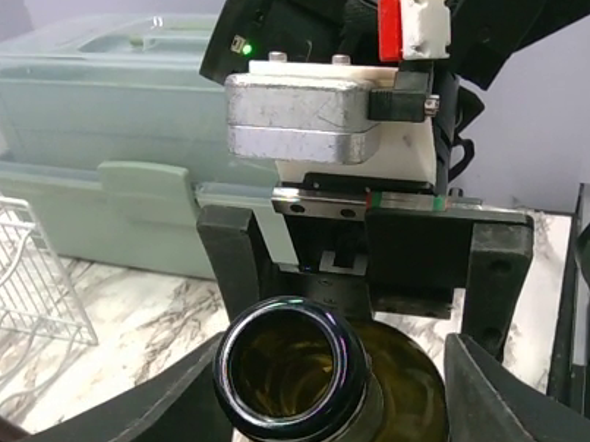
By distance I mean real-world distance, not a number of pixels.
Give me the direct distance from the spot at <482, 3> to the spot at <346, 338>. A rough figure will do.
Around 18 cm
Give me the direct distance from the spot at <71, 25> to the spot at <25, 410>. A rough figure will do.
Around 40 cm
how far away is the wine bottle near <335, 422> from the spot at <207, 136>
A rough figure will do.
Around 42 cm
